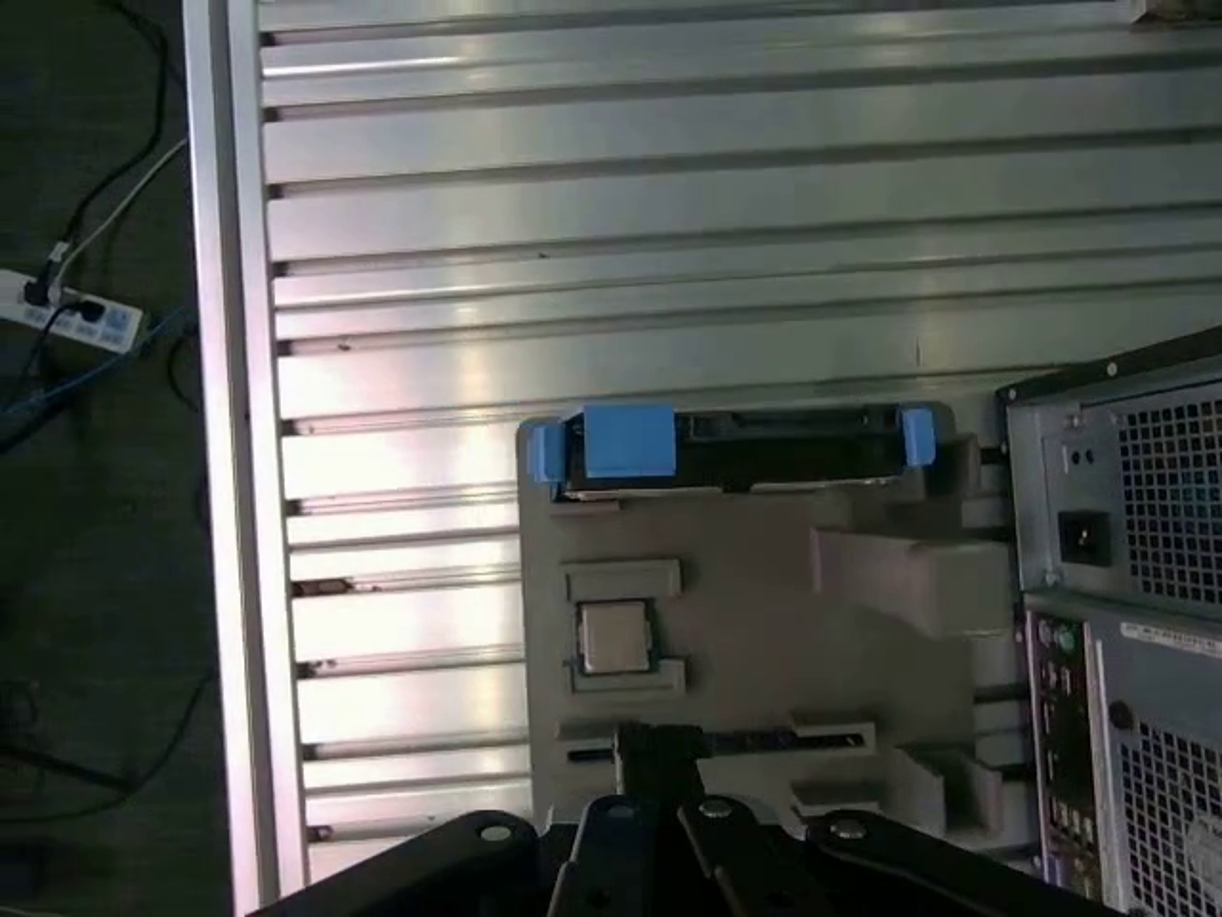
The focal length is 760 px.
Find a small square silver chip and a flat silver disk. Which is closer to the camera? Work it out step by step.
Small square silver chip: pixel (611, 637), depth ≈ 35.5 cm
Flat silver disk: pixel (764, 436), depth ≈ 22.3 cm
Depths: 22.3 < 35.5
Answer: flat silver disk
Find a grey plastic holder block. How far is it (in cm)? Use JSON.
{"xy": [925, 581], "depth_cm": 23.3}
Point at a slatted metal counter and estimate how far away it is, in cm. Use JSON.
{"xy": [669, 230], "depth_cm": 38.1}
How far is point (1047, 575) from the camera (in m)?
0.364
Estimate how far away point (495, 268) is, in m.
0.379
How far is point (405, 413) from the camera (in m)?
0.377
